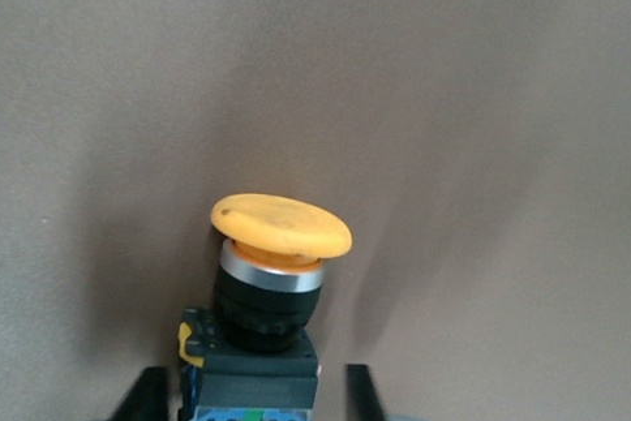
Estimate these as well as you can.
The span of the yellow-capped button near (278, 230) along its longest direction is 4 cm.
